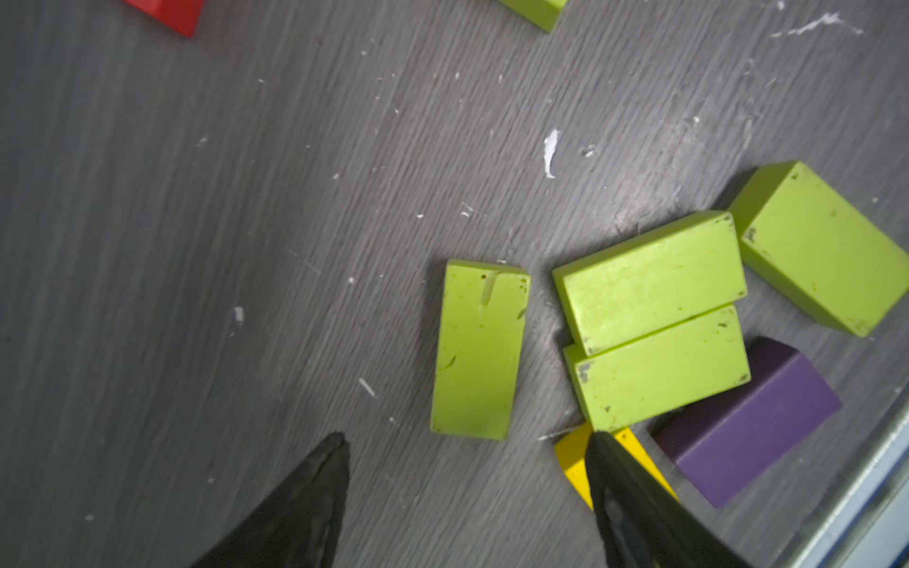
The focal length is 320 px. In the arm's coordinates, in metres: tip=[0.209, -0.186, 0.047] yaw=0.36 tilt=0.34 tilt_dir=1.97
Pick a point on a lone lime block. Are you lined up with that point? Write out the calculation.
Lone lime block: pixel (479, 349)
Going straight down, the gripper lands at: (464, 413)
Offset right in the picture ≈ 0.005 m
Offset up in the picture ≈ 0.023 m
Picture right, in the arm's axes = (cos(yaw), sin(yaw)) = (cos(0.36), sin(0.36)) = (0.936, 0.352)
Picture up, in the arm's axes = (-sin(yaw), cos(yaw)) = (-0.352, 0.936)
Move = offset right × picture right + offset up × picture up = 0.005 × (0.936, 0.352) + 0.023 × (-0.352, 0.936) = (-0.003, 0.023) m
Goal = tip + move = (0.209, -0.186) + (-0.003, 0.023) = (0.206, -0.163) m
Distance to move = √((-0.003)² + 0.023²) = 0.023 m
Lined up (within 0.02 m)? 0.023 ≥ 0.02, so no
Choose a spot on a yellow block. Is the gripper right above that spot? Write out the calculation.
Yellow block: pixel (574, 461)
Going straight down, the gripper lands at: (464, 413)
Offset right in the picture ≈ 0.041 m
Offset up in the picture ≈ -0.021 m
Picture right, in the arm's axes = (cos(yaw), sin(yaw)) = (cos(0.36), sin(0.36)) = (0.936, 0.352)
Picture up, in the arm's axes = (-sin(yaw), cos(yaw)) = (-0.352, 0.936)
Move = offset right × picture right + offset up × picture up = 0.041 × (0.936, 0.352) + (-0.021) × (-0.352, 0.936) = (0.046, -0.005) m
Goal = tip + move = (0.209, -0.186) + (0.046, -0.005) = (0.255, -0.191) m
Distance to move = √(0.046² + (-0.005)²) = 0.046 m
Lined up (within 0.02 m)? 0.046 ≥ 0.02, so no
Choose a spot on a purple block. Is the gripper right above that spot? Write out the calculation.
Purple block: pixel (752, 421)
Going straight down, the gripper lands at: (464, 413)
Offset right in the picture ≈ 0.107 m
Offset up in the picture ≈ -0.005 m
Picture right, in the arm's axes = (cos(yaw), sin(yaw)) = (cos(0.36), sin(0.36)) = (0.936, 0.352)
Picture up, in the arm's axes = (-sin(yaw), cos(yaw)) = (-0.352, 0.936)
Move = offset right × picture right + offset up × picture up = 0.107 × (0.936, 0.352) + (-0.005) × (-0.352, 0.936) = (0.102, 0.033) m
Goal = tip + move = (0.209, -0.186) + (0.102, 0.033) = (0.311, -0.153) m
Distance to move = √(0.102² + 0.033²) = 0.107 m
Lined up (within 0.02 m)? 0.107 ≥ 0.02, so no
